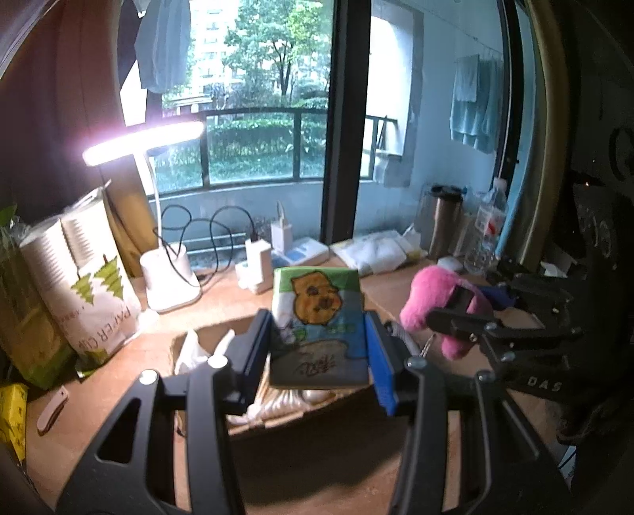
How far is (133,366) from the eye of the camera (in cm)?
24.5

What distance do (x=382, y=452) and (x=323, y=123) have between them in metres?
0.667

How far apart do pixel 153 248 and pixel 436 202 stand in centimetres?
57.9

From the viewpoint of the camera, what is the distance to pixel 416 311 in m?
0.158

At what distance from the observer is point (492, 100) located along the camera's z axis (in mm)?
1061

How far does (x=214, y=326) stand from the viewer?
0.840 feet

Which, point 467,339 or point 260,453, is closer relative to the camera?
point 467,339

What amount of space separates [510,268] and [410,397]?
0.595 meters

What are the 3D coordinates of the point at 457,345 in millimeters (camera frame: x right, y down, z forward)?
(100, 63, 140)

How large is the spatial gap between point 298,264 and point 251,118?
368mm

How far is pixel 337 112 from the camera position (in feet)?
1.593

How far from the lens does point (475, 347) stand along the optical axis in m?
0.307

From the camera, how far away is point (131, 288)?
0.289 metres

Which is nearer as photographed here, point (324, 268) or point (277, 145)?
point (324, 268)

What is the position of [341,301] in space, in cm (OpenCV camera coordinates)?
(1.3, 2.3, 11.7)

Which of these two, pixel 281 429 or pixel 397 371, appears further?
pixel 281 429

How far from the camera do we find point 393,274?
477 mm

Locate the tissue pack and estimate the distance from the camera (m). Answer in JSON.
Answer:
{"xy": [319, 317], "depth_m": 0.112}
